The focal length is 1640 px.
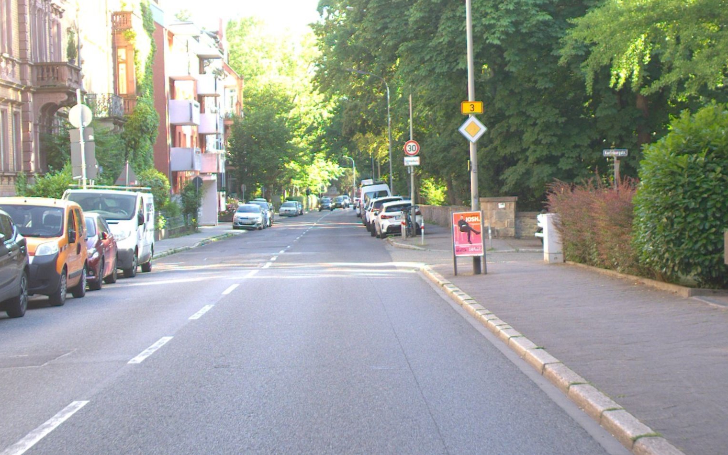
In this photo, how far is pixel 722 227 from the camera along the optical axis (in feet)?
73.8

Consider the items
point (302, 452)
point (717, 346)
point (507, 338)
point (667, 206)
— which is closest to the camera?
point (302, 452)

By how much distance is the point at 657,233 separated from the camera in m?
23.8

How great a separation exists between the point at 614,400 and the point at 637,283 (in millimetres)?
14444

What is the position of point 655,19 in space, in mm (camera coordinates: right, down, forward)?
(7441, -5260, 41904)

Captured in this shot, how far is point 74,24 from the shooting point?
6056 cm

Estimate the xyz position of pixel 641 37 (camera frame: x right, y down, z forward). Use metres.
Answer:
(7.59, -5.15, 44.91)

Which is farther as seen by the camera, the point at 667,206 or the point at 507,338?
the point at 667,206

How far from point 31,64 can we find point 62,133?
391 cm

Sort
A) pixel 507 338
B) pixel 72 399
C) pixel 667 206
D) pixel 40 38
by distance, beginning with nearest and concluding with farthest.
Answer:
pixel 72 399, pixel 507 338, pixel 667 206, pixel 40 38

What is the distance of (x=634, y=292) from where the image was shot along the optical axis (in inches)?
954

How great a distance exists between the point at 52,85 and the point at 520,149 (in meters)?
17.0

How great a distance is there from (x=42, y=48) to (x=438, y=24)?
47.0 feet

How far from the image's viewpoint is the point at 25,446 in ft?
33.2

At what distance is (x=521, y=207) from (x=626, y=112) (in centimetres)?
478

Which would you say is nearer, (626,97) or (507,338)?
(507,338)

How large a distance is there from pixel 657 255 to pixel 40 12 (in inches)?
1297

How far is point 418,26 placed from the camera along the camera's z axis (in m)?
58.1

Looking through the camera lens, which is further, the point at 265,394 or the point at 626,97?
the point at 626,97

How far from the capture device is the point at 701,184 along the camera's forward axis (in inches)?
896

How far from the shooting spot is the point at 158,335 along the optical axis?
1880 cm

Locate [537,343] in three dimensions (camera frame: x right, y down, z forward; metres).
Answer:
(1.82, 1.21, 17.14)

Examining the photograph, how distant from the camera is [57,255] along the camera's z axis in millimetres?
25647
